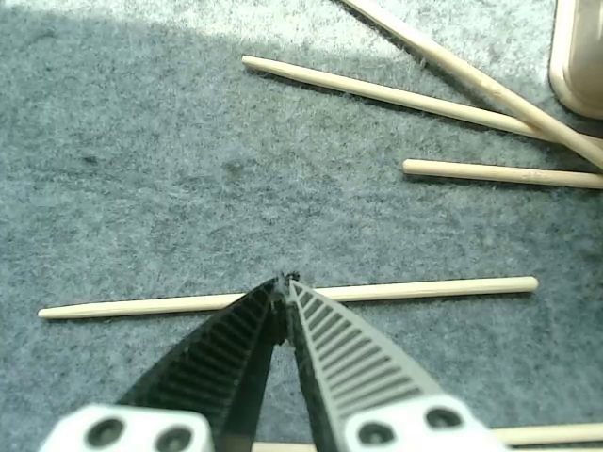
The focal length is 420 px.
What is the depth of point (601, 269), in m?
0.160
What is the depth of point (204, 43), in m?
0.188
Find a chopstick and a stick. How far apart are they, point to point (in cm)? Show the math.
Chopstick: at (553, 127), depth ≈ 16.1 cm
Stick: at (375, 91), depth ≈ 17.4 cm
Difference across the image ≈ 6.7 cm
Depth difference = 17.4 - 16.1 = 1.3 cm
Distance = √(difference across the image² + depth difference²) = √(6.7² + 1.3²) = 6.8 cm
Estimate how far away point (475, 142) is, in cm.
17.1
